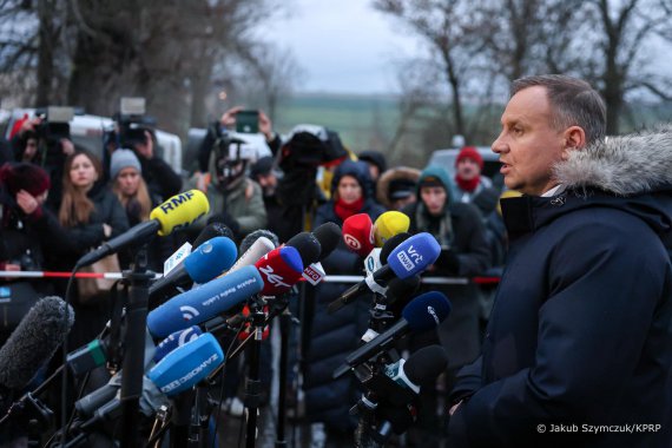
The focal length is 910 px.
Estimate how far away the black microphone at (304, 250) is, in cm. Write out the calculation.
Edges: (295, 235), (318, 261)
True span across the view ≈ 12.4 cm
Span in the image = √((318 - 295)² + (261 - 235)²) = 35 px
Depth = focal length × true span / span in the image = 910 × 12.4 / 35 = 322.4 cm
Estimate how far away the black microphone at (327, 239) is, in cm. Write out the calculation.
Edges: (324, 223), (324, 259)
True span across the view ≈ 14.6 cm
Span in the image = 259 - 223 = 36 px
Depth = focal length × true span / span in the image = 910 × 14.6 / 36 = 369.1 cm
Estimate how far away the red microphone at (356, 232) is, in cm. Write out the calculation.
Edges: (363, 213), (363, 257)
True span across the view ≈ 18.6 cm
Span in the image = 257 - 213 = 44 px
Depth = focal length × true span / span in the image = 910 × 18.6 / 44 = 384.7 cm
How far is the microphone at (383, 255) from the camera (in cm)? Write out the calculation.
Edges: (405, 232), (366, 275)
True span across the view ≈ 22.5 cm
Span in the image = √((405 - 366)² + (275 - 232)²) = 58 px
Depth = focal length × true span / span in the image = 910 × 22.5 / 58 = 353.0 cm
